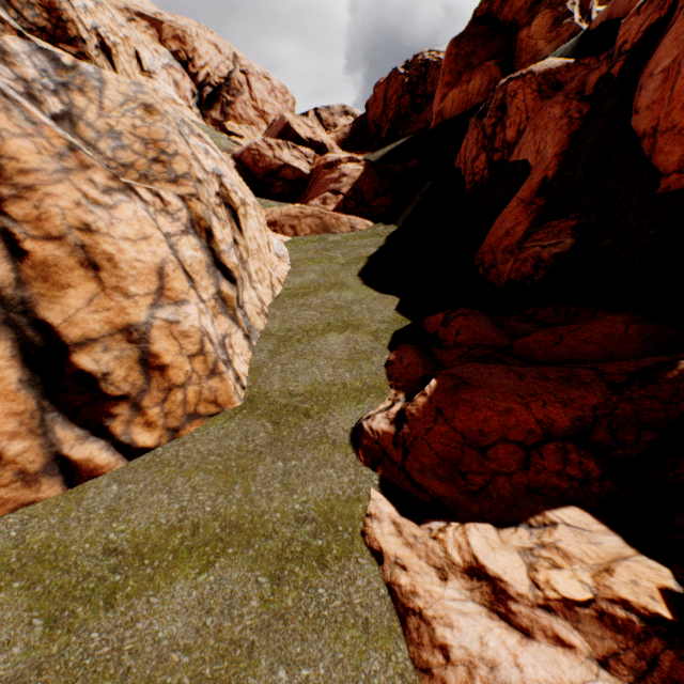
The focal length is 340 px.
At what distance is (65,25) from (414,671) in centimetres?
5767

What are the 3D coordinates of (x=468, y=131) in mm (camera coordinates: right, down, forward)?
(6029, -9998, 16281)

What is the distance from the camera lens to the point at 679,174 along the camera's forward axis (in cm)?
813

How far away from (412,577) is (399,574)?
186mm

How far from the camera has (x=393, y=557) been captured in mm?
5117

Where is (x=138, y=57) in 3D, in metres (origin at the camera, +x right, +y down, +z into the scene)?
(-28.69, -40.13, 48.19)

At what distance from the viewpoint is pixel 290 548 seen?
17.6 feet

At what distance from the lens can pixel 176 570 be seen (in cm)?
514

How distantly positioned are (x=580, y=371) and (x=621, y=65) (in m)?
10.6

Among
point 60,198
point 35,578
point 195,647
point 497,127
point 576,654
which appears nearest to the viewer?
point 576,654

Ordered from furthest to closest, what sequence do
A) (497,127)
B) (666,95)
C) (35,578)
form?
(497,127) → (666,95) → (35,578)

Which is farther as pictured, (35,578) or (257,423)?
(257,423)

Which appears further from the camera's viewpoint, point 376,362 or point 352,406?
point 376,362

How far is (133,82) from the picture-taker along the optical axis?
9266mm

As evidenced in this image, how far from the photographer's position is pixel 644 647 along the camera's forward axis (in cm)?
397

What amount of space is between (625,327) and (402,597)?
23.8 feet

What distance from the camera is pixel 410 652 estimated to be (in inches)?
171

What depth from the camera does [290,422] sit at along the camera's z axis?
297 inches

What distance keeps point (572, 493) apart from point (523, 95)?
14.9 metres

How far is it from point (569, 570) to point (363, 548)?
9.41 feet

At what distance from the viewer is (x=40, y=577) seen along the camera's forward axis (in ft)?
16.6

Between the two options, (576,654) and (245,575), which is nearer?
(576,654)

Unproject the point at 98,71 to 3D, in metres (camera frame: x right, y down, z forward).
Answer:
(-6.24, -6.96, 8.78)
